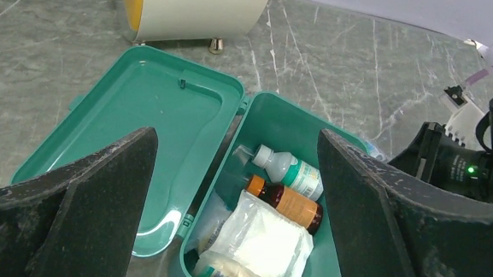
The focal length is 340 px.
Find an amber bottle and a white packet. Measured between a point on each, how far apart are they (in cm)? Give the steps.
Amber bottle: pixel (298, 209), depth ~ 41.0 cm
White packet: pixel (259, 237), depth ~ 37.5 cm
Gap across the image ~ 5.3 cm
Depth gap = 41.0 - 37.5 = 3.5 cm
Total distance = sqrt(gap across the image**2 + depth gap**2) = sqrt(5.3**2 + 3.5**2) = 6.4 cm
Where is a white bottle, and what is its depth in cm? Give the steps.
Location: (287, 170)
Edges: (283, 183), (295, 158)
Apparent size = sqrt((295 - 283)**2 + (183 - 158)**2) = 28 px
Physical size ~ 3.7 cm
Distance = focal length * physical size / apparent size = 340 * 3.7 / 28 = 44.9 cm
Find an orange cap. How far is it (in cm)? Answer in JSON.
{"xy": [256, 183], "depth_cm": 41.9}
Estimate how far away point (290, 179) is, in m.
0.436
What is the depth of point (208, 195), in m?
0.299
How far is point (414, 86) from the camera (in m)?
0.696
